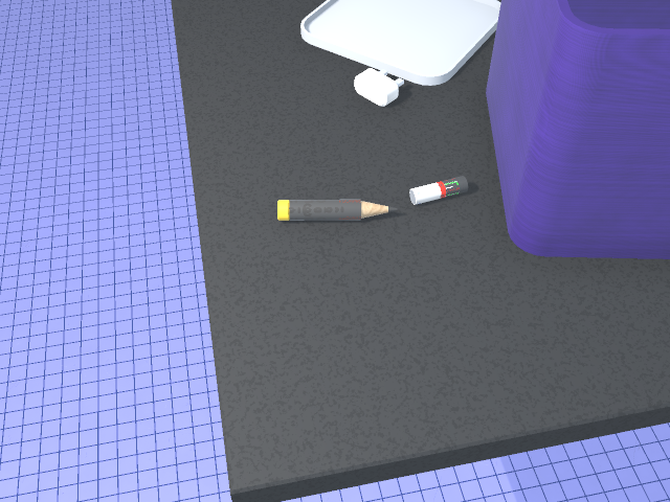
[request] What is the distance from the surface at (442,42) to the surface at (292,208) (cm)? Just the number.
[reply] 30.7
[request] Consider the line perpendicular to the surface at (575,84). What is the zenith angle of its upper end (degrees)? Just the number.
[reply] 90
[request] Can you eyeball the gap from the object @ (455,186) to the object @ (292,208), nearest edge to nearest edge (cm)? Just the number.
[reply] 1.9
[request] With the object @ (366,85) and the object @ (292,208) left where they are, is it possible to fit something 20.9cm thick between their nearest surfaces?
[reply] no
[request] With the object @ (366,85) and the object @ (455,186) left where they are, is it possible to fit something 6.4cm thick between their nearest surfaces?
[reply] yes
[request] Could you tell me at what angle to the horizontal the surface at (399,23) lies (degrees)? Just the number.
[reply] 0
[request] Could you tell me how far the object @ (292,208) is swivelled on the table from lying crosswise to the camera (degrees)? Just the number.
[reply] 0
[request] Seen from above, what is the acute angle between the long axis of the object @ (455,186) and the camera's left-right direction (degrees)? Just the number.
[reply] 19
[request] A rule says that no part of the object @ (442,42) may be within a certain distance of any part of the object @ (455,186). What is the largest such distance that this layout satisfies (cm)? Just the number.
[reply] 14.8
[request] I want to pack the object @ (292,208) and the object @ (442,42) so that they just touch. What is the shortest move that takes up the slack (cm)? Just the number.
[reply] 19.0
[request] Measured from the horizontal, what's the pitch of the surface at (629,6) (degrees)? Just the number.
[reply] 90
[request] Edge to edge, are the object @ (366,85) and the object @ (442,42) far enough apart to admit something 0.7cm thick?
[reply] yes
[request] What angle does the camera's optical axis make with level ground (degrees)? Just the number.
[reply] 48
